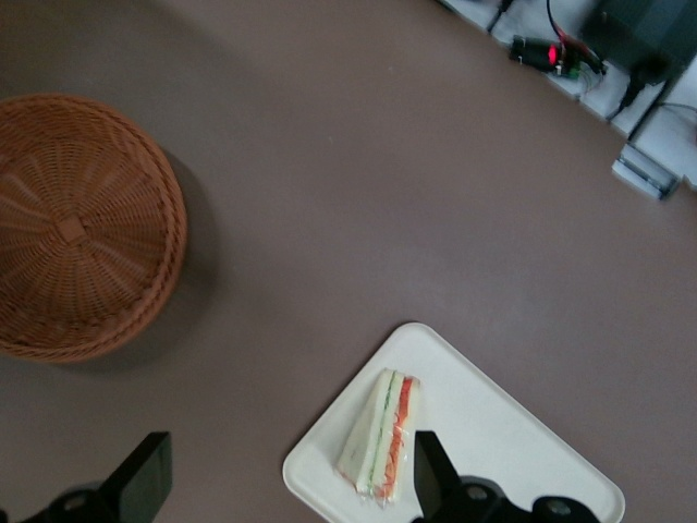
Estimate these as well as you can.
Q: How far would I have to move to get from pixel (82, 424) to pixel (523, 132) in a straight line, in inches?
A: About 25.5 inches
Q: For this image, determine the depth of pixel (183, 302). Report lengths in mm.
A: About 513 millimeters
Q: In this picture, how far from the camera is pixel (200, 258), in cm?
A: About 51.2 centimeters
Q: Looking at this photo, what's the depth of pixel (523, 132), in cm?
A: About 51.6 centimeters
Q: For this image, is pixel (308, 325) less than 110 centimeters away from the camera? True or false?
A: True
